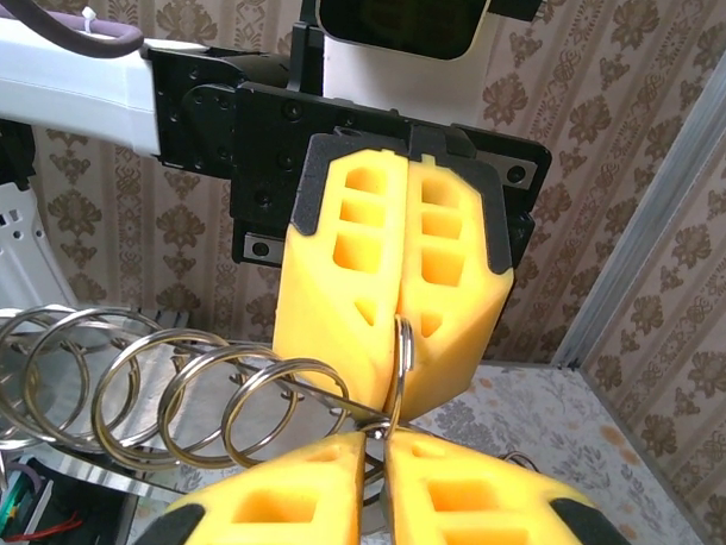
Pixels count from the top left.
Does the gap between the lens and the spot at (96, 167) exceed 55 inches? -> No.
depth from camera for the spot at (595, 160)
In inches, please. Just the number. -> 28.2
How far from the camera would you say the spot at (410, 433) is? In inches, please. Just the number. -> 3.4
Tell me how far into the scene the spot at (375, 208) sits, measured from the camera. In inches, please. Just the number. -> 4.3
